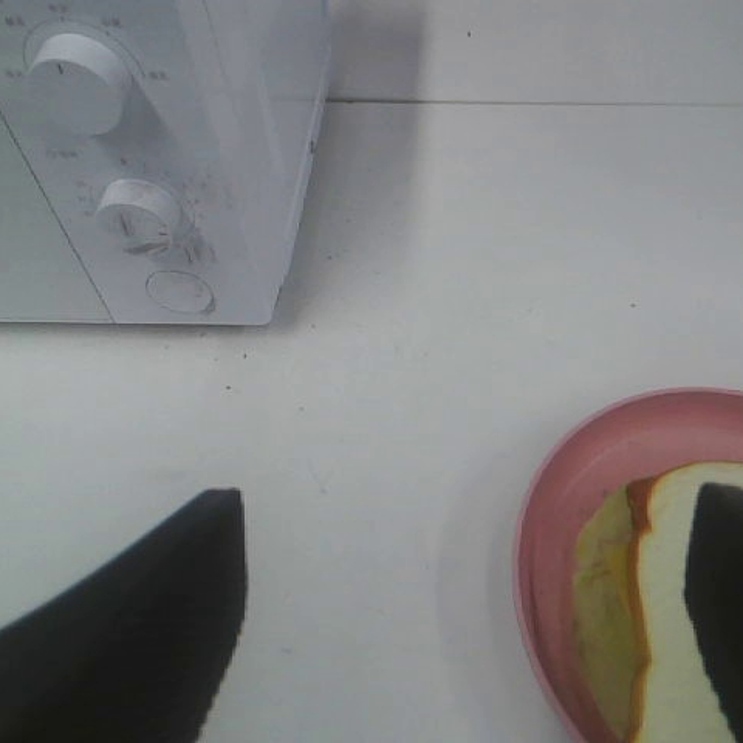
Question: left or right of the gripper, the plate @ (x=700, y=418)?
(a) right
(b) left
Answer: (a) right

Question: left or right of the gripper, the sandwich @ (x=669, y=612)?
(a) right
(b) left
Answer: (a) right

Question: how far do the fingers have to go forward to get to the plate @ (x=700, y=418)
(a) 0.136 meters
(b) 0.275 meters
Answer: (b) 0.275 meters

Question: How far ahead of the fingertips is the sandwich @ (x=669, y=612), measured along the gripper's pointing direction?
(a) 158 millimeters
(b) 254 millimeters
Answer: (a) 158 millimeters

